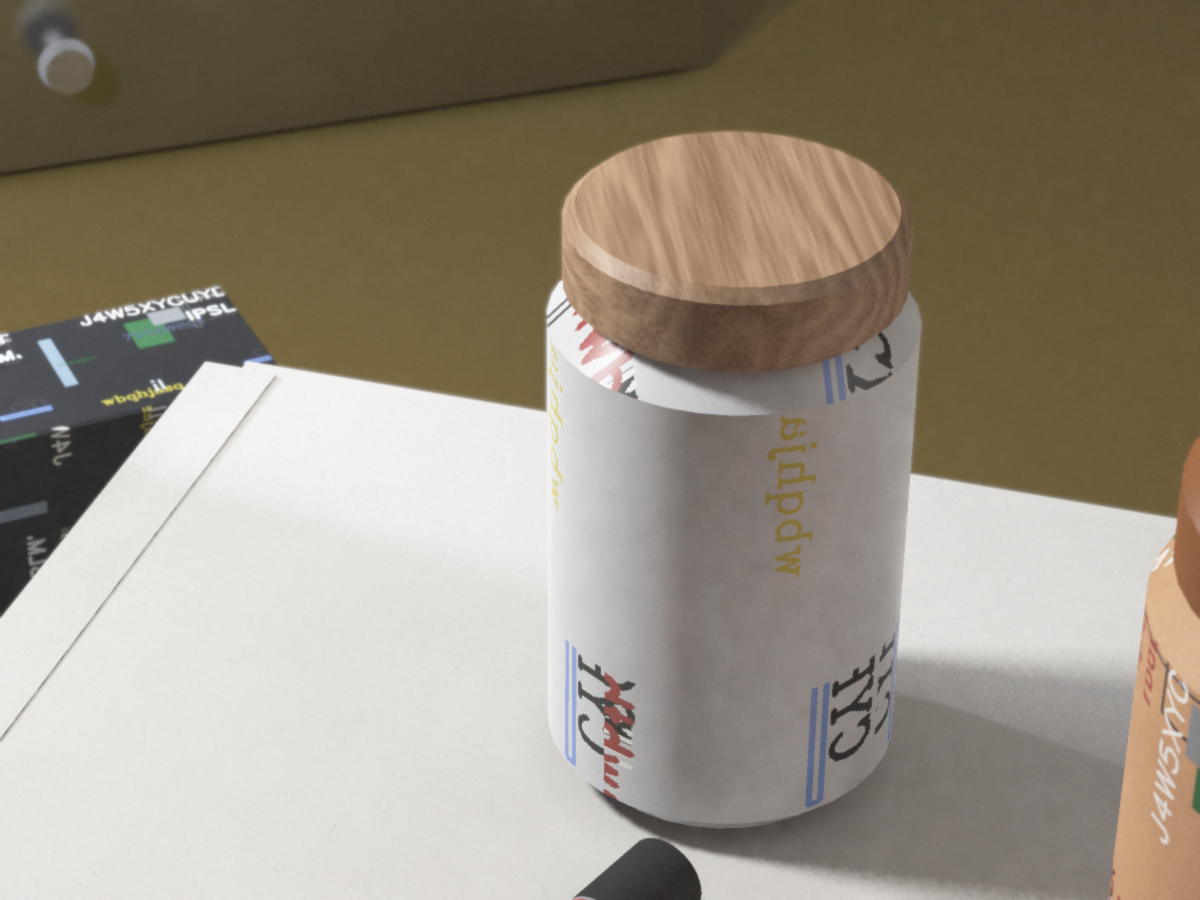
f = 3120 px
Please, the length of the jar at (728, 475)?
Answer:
11.5 cm.
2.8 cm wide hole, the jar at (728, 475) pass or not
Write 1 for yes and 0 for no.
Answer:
0
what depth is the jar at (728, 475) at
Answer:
48.2 cm.
